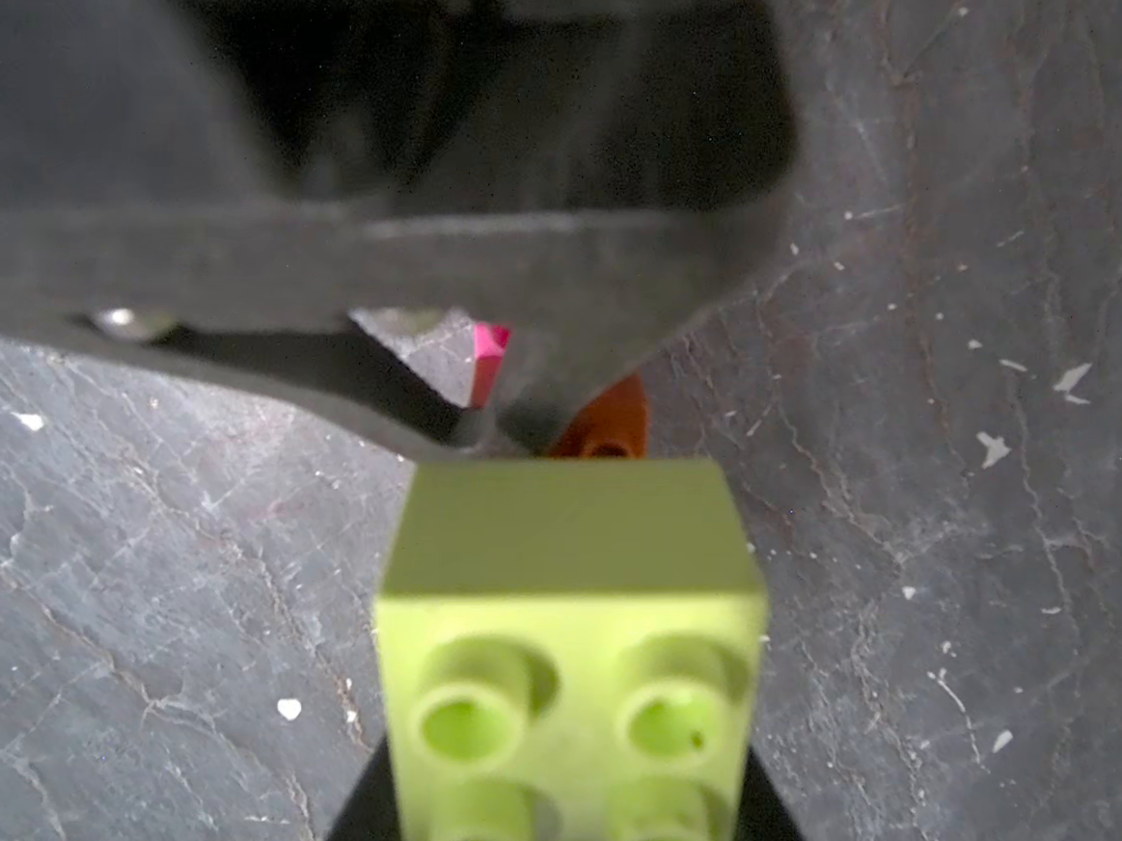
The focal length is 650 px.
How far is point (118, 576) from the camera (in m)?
0.163
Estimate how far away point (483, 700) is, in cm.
5.8
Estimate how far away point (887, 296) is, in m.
0.151
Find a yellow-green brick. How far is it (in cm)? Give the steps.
Pixel: (567, 624)
Edge pixels: (383, 682), (757, 680)
Size in the image = √((757 − 383)² + (682 − 680)²) = 374 px
Physical size ≈ 3.6 cm
Distance from the camera = focal length × physical size ÷ size in the image = 650 × 3.6 ÷ 374 = 6.3 cm
